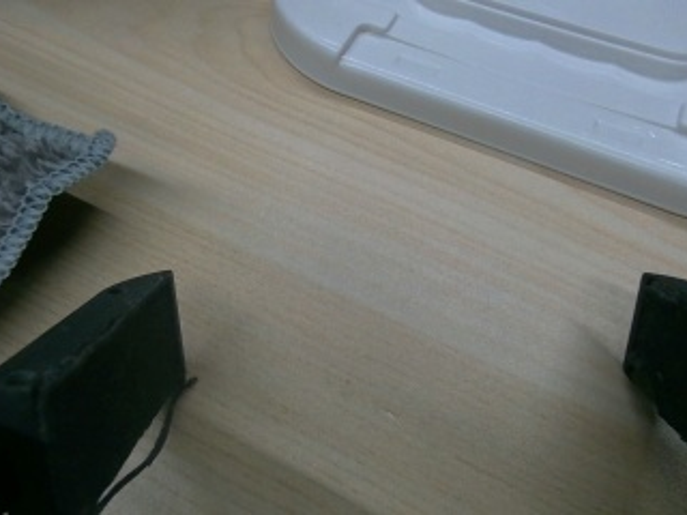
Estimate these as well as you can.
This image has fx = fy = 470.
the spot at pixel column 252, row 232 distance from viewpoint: 113 millimeters.
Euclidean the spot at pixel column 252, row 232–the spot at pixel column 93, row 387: 59 millimeters.
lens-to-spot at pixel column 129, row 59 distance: 144 millimeters.
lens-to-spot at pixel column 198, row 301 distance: 106 millimeters.
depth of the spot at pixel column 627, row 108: 115 millimeters.
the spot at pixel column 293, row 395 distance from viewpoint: 95 millimeters.
